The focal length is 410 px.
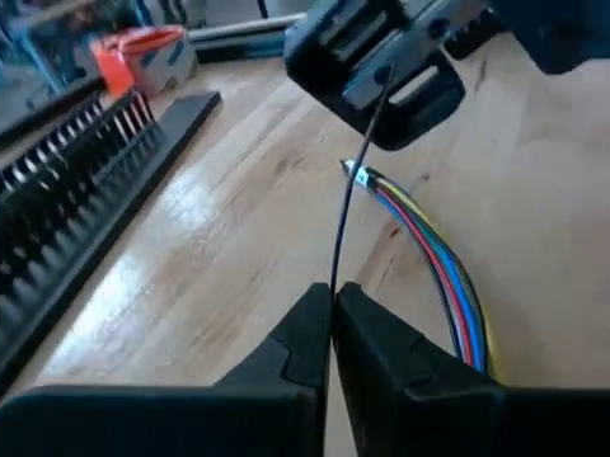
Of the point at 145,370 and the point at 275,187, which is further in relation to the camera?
the point at 275,187

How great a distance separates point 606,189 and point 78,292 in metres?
0.280

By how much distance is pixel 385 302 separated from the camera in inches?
6.93

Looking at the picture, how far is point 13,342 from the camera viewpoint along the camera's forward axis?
202 mm

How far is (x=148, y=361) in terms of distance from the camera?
182 millimetres

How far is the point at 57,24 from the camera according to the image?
3087 mm

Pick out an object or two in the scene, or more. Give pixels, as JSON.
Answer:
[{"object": "thin black strand", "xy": [339, 235]}]

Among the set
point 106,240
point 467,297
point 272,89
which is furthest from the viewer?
point 272,89

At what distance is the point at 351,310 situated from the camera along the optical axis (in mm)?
88

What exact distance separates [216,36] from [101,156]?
0.335m

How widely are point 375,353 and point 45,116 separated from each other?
0.585 meters

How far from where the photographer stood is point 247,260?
0.219 metres

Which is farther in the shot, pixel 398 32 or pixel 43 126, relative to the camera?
pixel 43 126

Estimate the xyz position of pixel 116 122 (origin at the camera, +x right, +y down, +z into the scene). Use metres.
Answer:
(-0.162, -0.091, 0.347)

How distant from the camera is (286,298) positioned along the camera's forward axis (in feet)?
0.628

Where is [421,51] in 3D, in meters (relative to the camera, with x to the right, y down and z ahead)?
(0.035, -0.053, 0.124)

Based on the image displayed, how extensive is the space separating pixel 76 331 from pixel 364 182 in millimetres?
175

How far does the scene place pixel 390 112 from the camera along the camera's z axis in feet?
0.501
